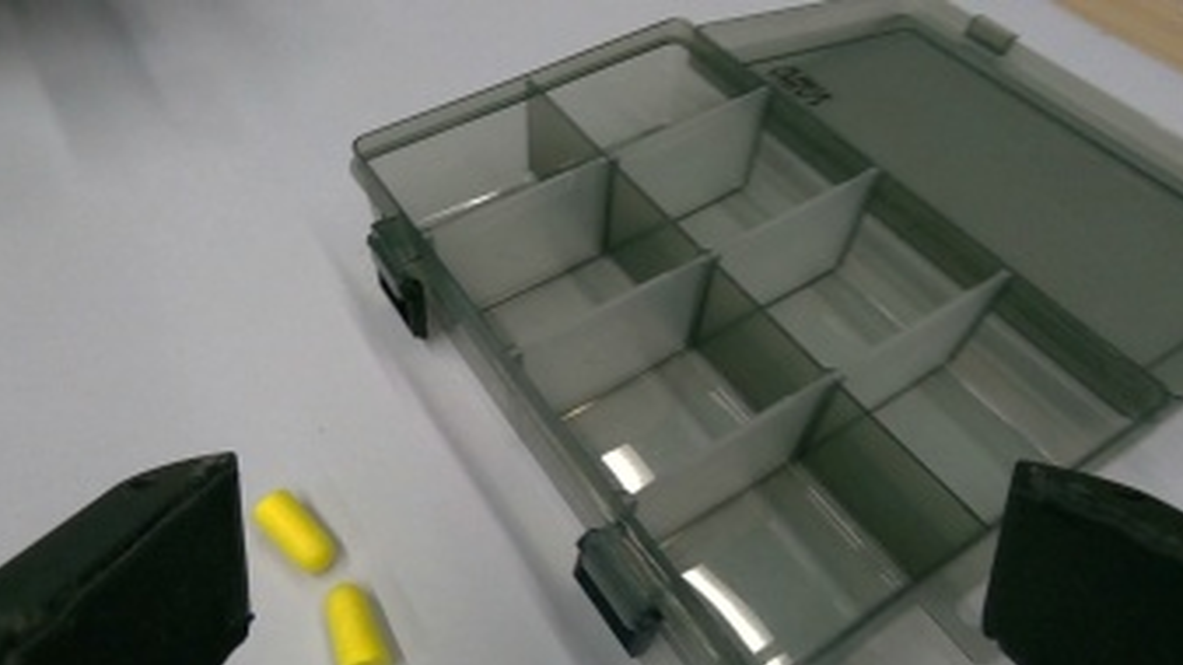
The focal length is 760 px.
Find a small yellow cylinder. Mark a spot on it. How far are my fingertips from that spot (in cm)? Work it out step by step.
Where the fingertips would meet: pixel (598, 464), depth ~ 11.2 cm
Small yellow cylinder: pixel (288, 523), depth ~ 20.2 cm
Forward = object depth - fingertip depth = 20.2 - 11.2 = 9.0 cm
Right of the fingertips ~ -7.5 cm
Down from the fingertips ~ 2.1 cm
Total distance = sqrt(forward**2 + right**2 + down**2) = sqrt(9.0**2 + (-7.5)**2 + 2.1**2) = 11.9 cm
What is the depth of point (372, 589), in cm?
20.5
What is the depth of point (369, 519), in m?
0.21
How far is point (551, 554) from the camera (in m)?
0.21
